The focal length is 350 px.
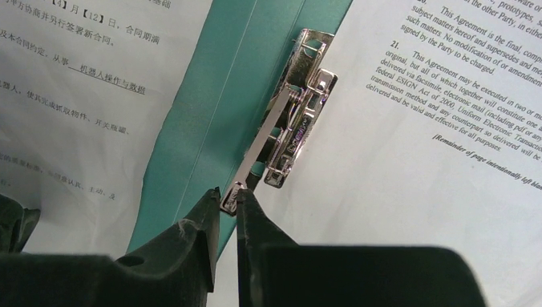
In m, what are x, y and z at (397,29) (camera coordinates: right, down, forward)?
(0.058, -0.057, 0.165)

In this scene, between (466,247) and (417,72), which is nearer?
(417,72)

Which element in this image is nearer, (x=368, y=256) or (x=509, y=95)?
(x=368, y=256)

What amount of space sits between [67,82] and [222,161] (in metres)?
0.090

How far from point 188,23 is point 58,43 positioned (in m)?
0.066

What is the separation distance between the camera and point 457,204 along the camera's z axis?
8.08 inches

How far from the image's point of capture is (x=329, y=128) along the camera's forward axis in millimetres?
184

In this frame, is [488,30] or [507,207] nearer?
[488,30]

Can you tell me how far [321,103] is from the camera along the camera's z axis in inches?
6.94

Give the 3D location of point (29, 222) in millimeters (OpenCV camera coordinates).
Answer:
(-135, 38, 182)

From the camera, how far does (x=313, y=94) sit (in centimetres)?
17.3

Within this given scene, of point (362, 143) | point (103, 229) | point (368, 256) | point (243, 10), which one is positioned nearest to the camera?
point (368, 256)

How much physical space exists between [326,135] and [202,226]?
105 mm

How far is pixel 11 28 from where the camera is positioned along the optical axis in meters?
0.161

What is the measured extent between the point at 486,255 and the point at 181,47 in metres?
0.216

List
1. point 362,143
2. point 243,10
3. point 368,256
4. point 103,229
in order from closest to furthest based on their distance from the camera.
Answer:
1. point 368,256
2. point 243,10
3. point 362,143
4. point 103,229

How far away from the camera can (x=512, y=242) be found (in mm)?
217

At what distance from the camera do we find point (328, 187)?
199mm

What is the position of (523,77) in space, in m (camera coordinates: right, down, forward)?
(0.120, -0.036, 0.174)

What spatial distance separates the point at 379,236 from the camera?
0.215m

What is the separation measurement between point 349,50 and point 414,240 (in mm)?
123

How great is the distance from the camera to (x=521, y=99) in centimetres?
17.8
